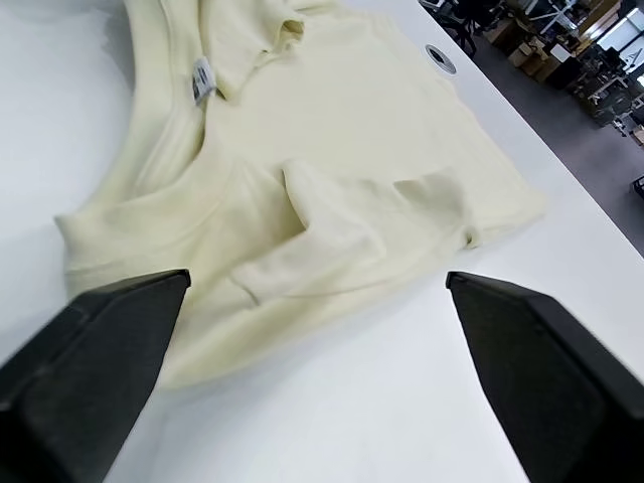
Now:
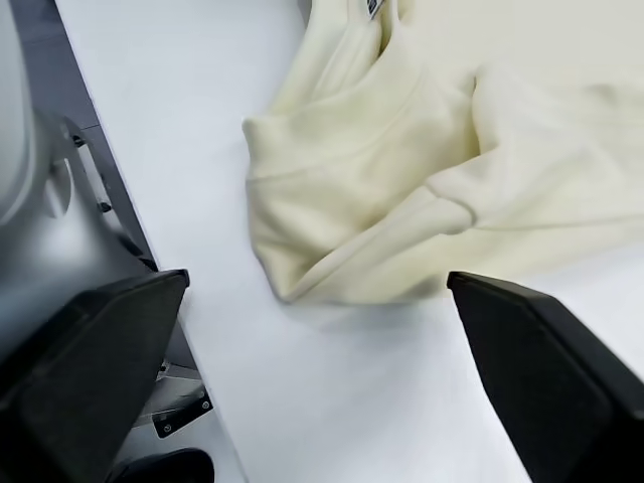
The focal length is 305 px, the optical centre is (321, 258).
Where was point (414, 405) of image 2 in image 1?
[221, 440]
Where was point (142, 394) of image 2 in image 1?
on the gripper
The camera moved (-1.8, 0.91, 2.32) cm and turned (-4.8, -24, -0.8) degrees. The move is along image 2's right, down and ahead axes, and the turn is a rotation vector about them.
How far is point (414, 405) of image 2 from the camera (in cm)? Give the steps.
In image 1: (221, 440)
Lens distortion: small
Corrected for the turn = (221, 440) rotated by (4.8, 24, 0.8) degrees = (352, 399)
Parallax in x = 352 − 414 = -62 px
Pixels from centre = 352 − 321 = 31 px
Depth = (focal length × move right − pixels from centre × move ahead) ÷ parallax = (305 × (-1.8) − 31 × 2.32) ÷ (-62) = (-549 − 71.92) ÷ (-62) = -620.92 ÷ (-62) = 10.0 cm
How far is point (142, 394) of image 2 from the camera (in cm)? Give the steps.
In image 1: it moves with the camera, so can't triangulate
Estimated depth ≈ 7.6 cm
